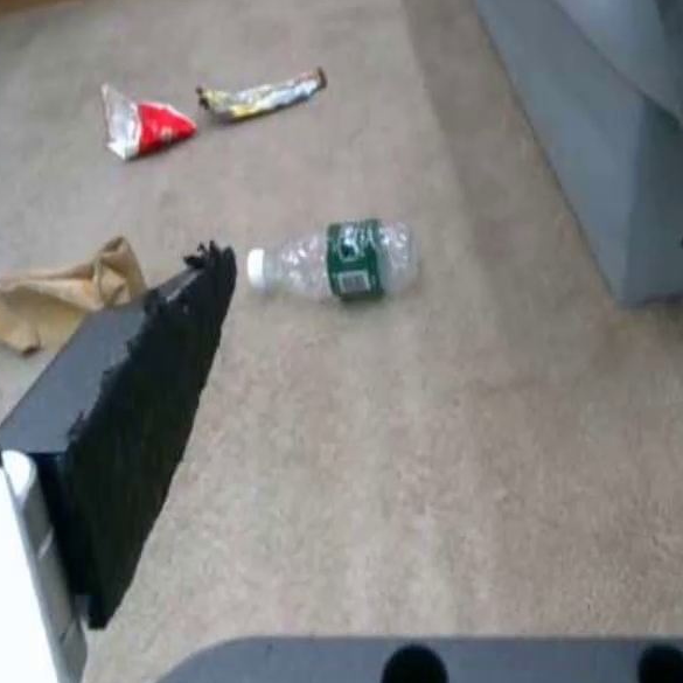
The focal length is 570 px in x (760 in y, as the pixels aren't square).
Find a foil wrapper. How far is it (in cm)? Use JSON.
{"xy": [260, 95], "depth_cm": 91.6}
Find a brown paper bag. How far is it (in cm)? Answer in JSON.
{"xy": [54, 293], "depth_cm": 60.3}
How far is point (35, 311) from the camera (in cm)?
61.4
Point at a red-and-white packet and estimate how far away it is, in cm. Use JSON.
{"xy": [141, 122], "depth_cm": 84.5}
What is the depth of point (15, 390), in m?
0.590
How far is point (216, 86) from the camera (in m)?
0.983
